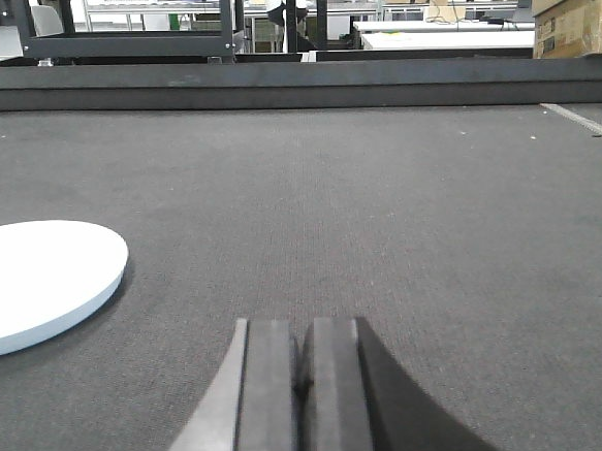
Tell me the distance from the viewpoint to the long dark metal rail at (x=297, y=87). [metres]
0.940 m
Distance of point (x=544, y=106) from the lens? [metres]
0.936 m
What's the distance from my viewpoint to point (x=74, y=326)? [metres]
0.370 m
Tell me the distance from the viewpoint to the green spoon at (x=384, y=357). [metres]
not in the image
